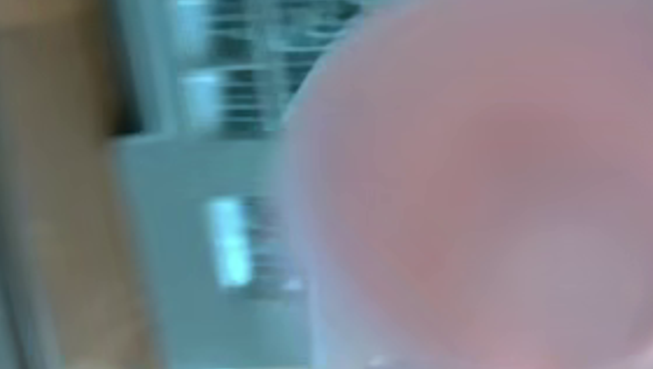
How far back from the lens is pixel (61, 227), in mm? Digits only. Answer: 385
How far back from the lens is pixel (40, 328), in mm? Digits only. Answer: 369
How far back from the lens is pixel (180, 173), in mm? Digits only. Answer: 417
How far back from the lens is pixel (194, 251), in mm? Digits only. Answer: 433
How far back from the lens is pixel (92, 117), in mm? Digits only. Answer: 407
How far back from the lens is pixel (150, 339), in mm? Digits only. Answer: 461
